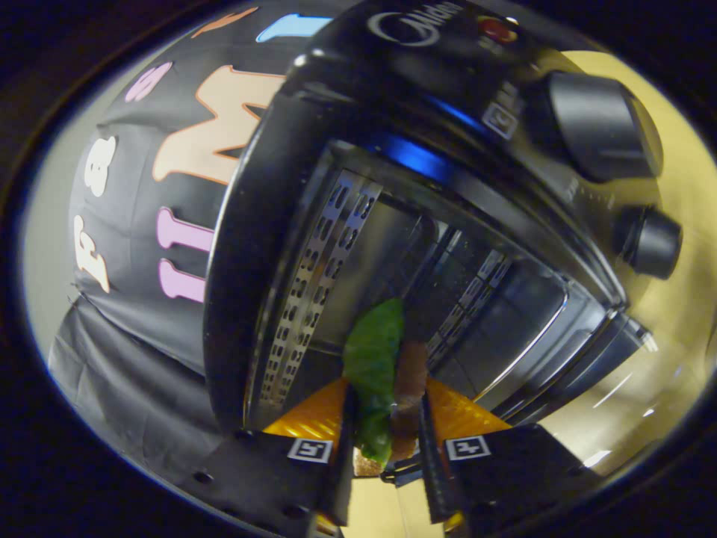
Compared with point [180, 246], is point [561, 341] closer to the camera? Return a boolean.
True
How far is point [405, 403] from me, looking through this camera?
Its depth is about 0.099m.
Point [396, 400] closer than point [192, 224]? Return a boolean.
True
